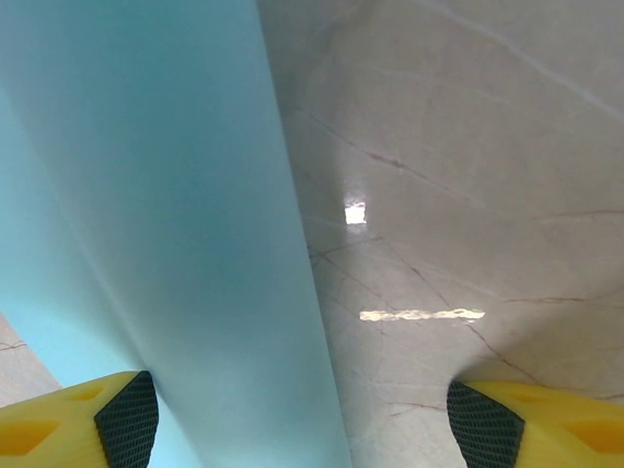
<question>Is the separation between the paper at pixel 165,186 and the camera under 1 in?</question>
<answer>No</answer>
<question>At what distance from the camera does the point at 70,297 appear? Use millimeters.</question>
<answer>Estimated at 92 mm.</answer>
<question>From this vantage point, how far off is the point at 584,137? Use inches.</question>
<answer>The camera is 2.1 in from the point at 584,137.</answer>
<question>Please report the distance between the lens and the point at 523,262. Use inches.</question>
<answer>It's roughly 2.6 in from the lens.</answer>
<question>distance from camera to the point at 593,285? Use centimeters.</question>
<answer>Depth: 6.7 cm.</answer>
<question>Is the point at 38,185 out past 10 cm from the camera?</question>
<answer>No</answer>
